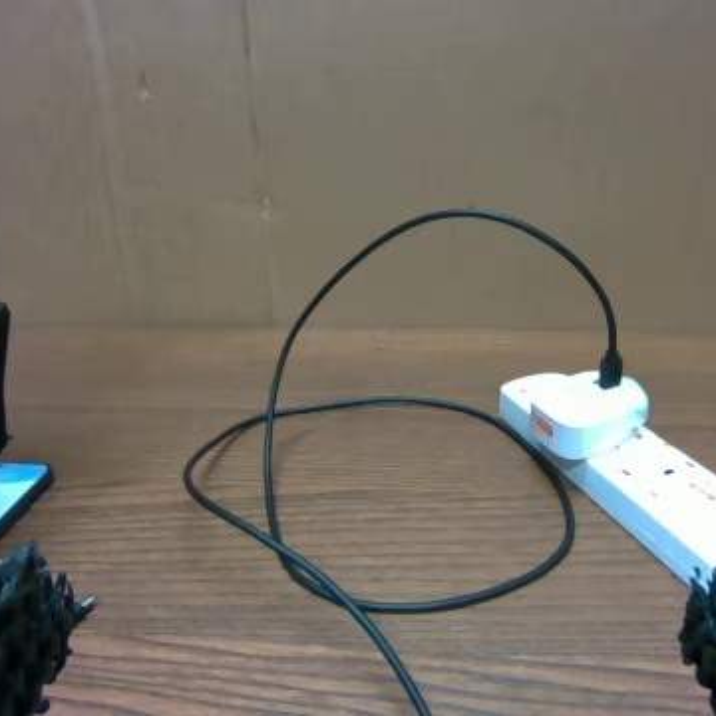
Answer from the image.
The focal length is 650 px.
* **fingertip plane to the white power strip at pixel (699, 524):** 196 mm.
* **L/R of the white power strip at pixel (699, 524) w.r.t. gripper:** Right.
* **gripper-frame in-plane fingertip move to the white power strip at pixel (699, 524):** Right 157 mm, down 147 mm.
